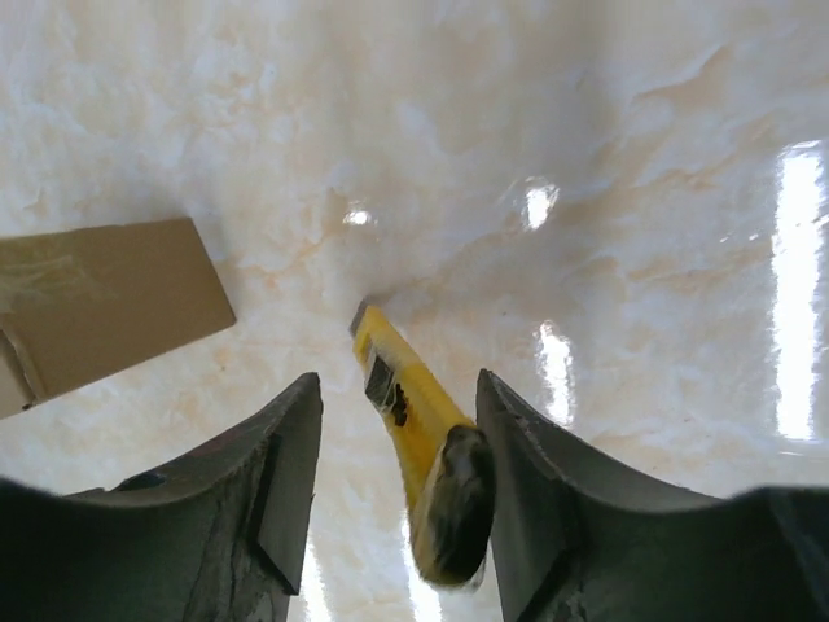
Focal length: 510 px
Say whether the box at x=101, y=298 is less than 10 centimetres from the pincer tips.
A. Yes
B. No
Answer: B
